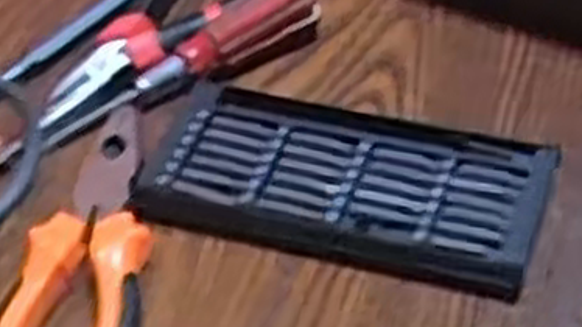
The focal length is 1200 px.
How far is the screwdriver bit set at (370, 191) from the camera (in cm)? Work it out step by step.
Edge pixels: (160, 139), (542, 224)
True size ≈ 15.3 cm
Apparent size = √((542 − 160)² + (224 − 139)²) = 391 px
Distance = focal length × true size / apparent size = 1200 × 15.3 / 391 = 47.0 cm
